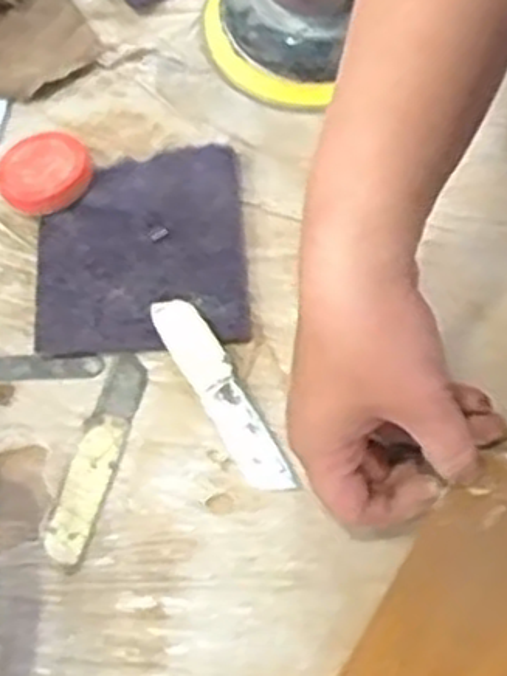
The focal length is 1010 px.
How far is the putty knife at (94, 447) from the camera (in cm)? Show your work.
Edges: (136, 357), (55, 562)
Real size across the view ≈ 10.0 cm
Size in the image = sqrt((136 - 55)^2 + (562 - 357)^2) = 220 px
Depth = focal length * real size / size in the image = 1010 * 10.0 / 220 = 45.9 cm
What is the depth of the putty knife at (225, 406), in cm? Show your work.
Edges: (167, 301), (278, 491)
Real size across the view ≈ 10.1 cm
Size in the image = sqrt((278 - 167)^2 + (491 - 301)^2) = 220 px
Depth = focal length * real size / size in the image = 1010 * 10.1 / 220 = 46.4 cm
